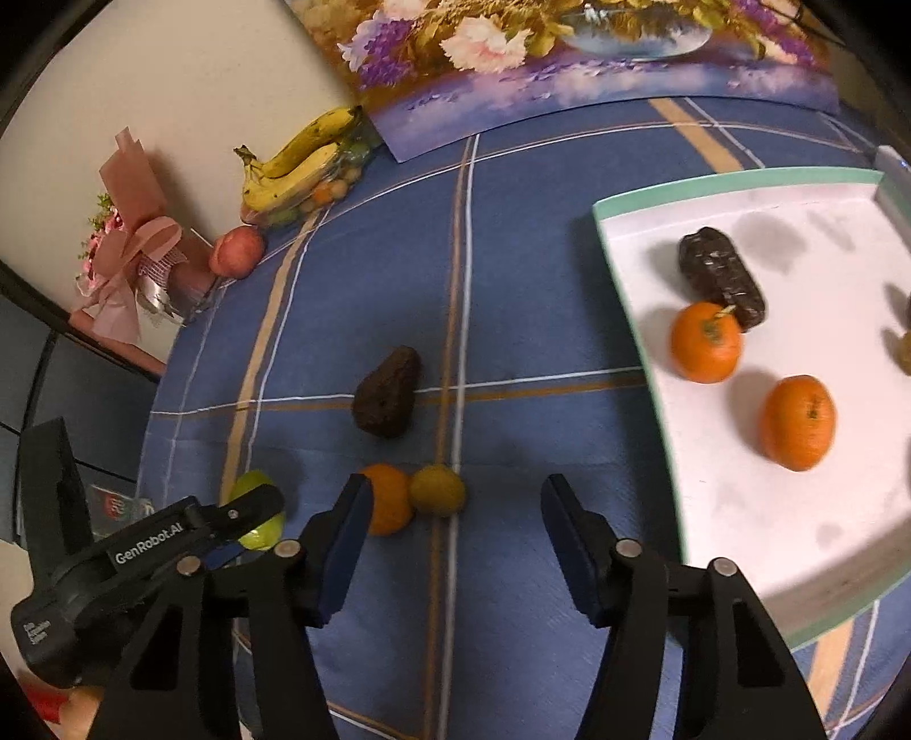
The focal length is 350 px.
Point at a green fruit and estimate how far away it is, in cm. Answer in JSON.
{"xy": [434, 492], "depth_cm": 15.7}
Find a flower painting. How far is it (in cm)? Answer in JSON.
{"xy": [466, 91], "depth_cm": 26.1}
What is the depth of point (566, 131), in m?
0.242
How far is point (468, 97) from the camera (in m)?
0.267
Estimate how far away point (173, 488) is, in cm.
33.3
